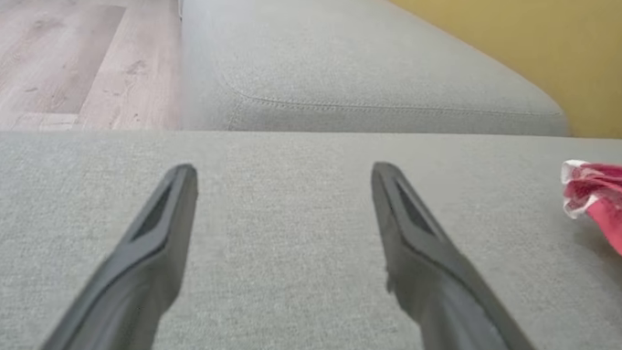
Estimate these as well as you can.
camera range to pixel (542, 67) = 0.799 metres
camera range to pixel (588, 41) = 0.716 metres
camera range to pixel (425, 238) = 0.084 metres
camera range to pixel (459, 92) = 0.642 metres
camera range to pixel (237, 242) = 0.238 metres
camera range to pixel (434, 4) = 1.117 metres
